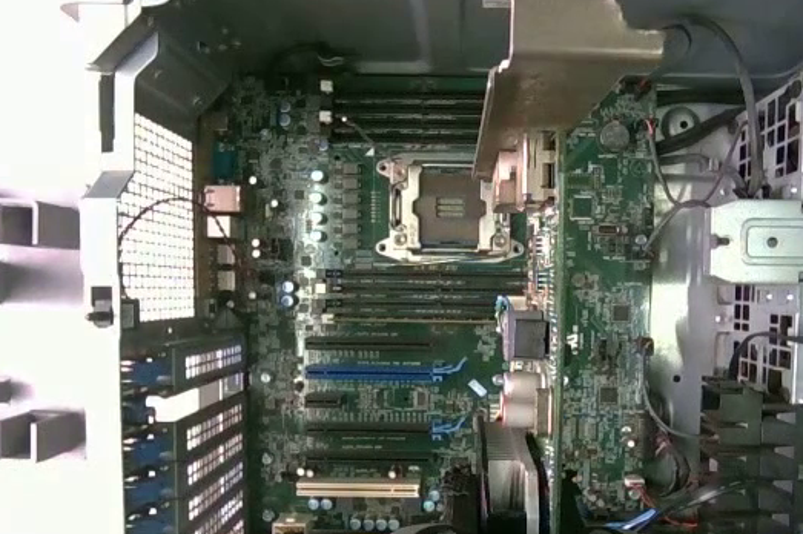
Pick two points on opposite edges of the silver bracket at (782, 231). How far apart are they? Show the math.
Actual size ≈ 4.9 cm
Endpoints: (782, 200), (782, 284)
Apparent size = 284 − 200 = 84 px
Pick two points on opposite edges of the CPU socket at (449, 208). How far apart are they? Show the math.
Actual size ≈ 7.4 cm
Endpoints: (449, 154), (449, 261)
Apparent size = 261 − 154 = 107 px
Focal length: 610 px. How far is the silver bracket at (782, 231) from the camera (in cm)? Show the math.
Depth = focal length × actual size ÷ apparent size = 610 × 4.9 ÷ 84 = 35.6 cm
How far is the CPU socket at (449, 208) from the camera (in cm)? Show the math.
Depth = focal length × actual size ÷ apparent size = 610 × 7.4 ÷ 107 = 42.2 cm
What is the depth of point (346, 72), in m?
0.412
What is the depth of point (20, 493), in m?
0.451
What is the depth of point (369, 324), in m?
0.425
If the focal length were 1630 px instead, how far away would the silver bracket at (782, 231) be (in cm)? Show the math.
Depth = focal length × actual size ÷ apparent size = 1630 × 4.9 ÷ 84 = 95.1 cm
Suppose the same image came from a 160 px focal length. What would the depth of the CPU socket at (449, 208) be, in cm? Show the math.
Depth = focal length × actual size ÷ apparent size = 160 × 7.4 ÷ 107 = 11.1 cm
